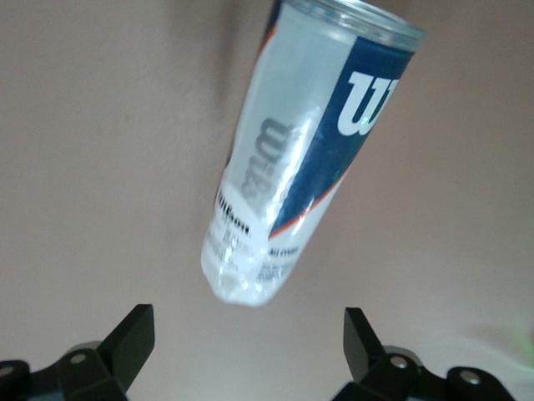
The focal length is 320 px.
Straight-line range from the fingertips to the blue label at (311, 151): 9.4 cm.
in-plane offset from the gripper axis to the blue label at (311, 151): 3.2 cm to the right and 8.9 cm up.
